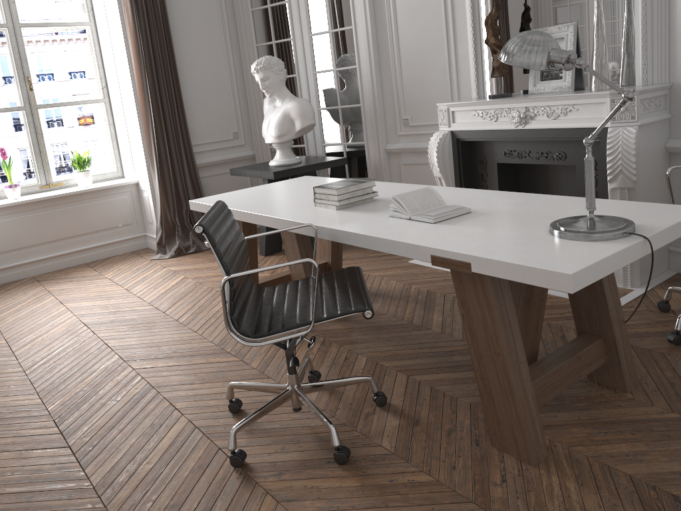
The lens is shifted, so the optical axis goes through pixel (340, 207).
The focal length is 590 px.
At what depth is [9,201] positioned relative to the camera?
519 cm

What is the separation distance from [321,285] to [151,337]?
5.23ft

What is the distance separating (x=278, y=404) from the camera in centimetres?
233

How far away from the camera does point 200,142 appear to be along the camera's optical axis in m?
5.78

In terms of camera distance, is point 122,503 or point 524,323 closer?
point 122,503

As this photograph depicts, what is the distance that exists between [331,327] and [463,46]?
249 cm

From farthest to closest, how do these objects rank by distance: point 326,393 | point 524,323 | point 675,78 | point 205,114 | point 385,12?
point 205,114, point 385,12, point 675,78, point 326,393, point 524,323

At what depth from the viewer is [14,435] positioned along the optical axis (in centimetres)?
257

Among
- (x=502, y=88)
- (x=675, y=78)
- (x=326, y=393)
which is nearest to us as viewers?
(x=326, y=393)

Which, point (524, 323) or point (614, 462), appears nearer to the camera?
point (614, 462)

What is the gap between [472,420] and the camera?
2299mm

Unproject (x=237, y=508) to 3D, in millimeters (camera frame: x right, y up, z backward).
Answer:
(-341, -998, -1950)

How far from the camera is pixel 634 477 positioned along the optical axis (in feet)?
6.17

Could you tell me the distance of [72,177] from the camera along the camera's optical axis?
6.06 m

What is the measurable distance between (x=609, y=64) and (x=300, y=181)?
2.09m

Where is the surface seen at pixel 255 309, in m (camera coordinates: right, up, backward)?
(-0.33, -0.40, -2.29)

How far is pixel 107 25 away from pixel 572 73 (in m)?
4.14

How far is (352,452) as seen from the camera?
2184 mm

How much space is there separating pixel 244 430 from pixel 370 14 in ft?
11.9

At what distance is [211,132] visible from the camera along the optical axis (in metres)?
5.84

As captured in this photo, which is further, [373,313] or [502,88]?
[502,88]

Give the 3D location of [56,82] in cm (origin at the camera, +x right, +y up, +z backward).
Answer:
(-394, 173, -814)

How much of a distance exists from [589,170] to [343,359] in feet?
5.09
